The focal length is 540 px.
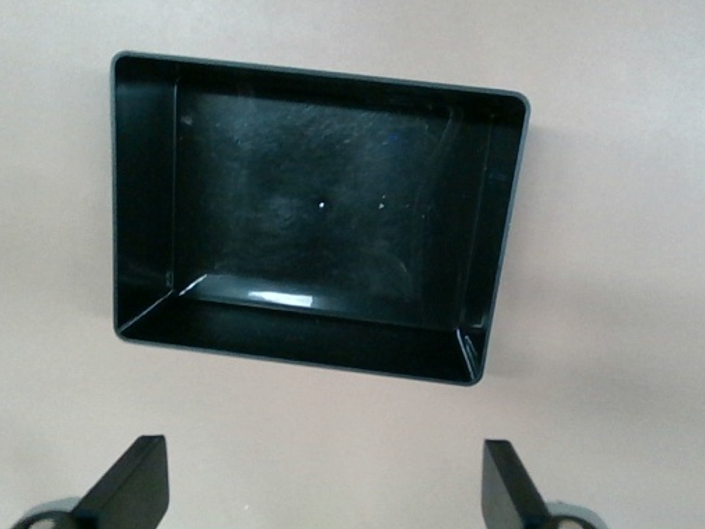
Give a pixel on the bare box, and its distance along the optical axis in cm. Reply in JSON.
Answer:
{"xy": [317, 218], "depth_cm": 52.8}

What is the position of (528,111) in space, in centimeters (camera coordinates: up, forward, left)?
(10.7, 37.0, -12.3)

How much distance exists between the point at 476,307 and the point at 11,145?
486 millimetres

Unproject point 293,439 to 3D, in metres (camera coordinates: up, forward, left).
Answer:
(-0.192, 0.594, 0.065)

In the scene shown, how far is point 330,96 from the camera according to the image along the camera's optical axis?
49.2cm

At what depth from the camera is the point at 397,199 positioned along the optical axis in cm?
51.6

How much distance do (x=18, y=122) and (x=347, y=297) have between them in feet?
1.205

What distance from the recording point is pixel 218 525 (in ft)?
2.074

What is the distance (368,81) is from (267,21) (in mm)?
158

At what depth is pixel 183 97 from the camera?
1.666 ft

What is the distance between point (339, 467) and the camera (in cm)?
59.8

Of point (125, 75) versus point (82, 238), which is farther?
point (82, 238)

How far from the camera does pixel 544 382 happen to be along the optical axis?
551 mm

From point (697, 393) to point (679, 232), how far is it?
0.172 meters

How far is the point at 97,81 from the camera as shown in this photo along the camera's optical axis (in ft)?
1.689

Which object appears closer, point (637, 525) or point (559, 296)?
point (559, 296)

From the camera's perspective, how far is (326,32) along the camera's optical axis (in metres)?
0.486

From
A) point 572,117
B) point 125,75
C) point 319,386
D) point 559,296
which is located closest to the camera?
point 125,75
